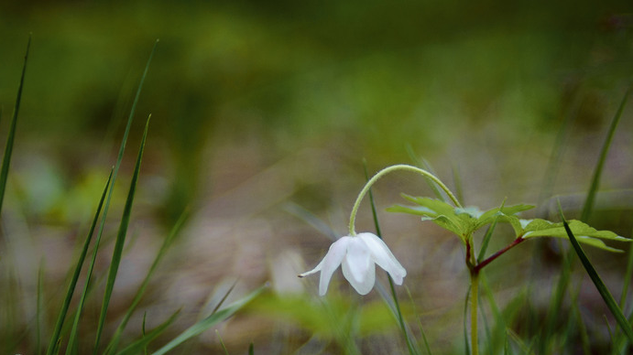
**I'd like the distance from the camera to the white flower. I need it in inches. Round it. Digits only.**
7

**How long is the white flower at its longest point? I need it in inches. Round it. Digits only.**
1

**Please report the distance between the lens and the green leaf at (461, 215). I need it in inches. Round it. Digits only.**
7

